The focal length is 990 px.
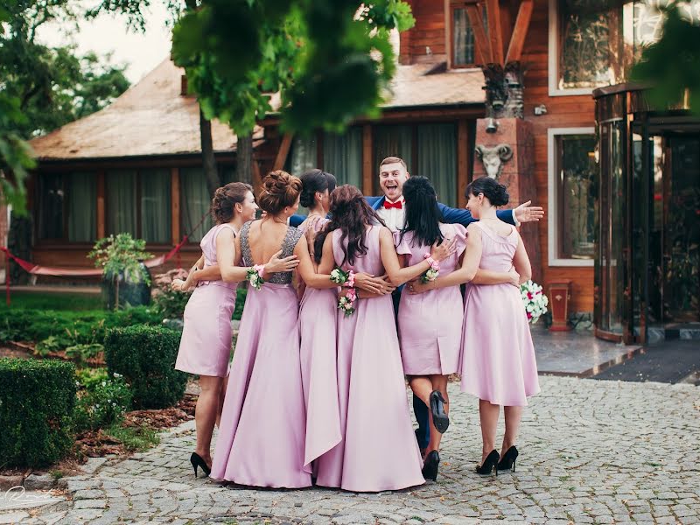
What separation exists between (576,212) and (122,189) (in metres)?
12.3

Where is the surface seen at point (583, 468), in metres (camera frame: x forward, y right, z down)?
(6.48, 1.52, 1.35)

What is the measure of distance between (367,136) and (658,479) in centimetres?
1310

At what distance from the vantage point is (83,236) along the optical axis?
24.1 m

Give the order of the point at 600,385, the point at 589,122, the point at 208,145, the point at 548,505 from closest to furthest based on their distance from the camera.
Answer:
the point at 548,505 < the point at 600,385 < the point at 589,122 < the point at 208,145

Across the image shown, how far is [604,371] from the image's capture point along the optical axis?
10659 millimetres

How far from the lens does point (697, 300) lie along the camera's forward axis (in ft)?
47.0

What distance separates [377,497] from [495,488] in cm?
76

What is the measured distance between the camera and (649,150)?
13509 millimetres

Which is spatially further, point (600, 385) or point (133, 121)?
point (133, 121)

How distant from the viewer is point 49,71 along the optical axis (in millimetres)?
22458

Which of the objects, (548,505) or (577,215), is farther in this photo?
(577,215)

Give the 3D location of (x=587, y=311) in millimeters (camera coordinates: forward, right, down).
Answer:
(14818, 3550, 739)

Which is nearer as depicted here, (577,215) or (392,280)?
(392,280)

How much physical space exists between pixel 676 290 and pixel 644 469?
337 inches

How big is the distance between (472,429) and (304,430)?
2.18m

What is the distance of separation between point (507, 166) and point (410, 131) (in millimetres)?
4130

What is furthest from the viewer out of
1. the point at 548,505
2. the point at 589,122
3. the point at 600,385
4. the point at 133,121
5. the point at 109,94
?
the point at 109,94

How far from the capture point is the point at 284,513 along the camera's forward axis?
529 cm

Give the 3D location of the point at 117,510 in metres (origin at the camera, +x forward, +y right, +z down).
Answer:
(5.46, -1.27, 1.36)

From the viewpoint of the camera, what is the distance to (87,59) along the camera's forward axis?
115 feet

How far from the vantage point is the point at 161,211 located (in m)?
23.2

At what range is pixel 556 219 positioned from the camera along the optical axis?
15.1 m
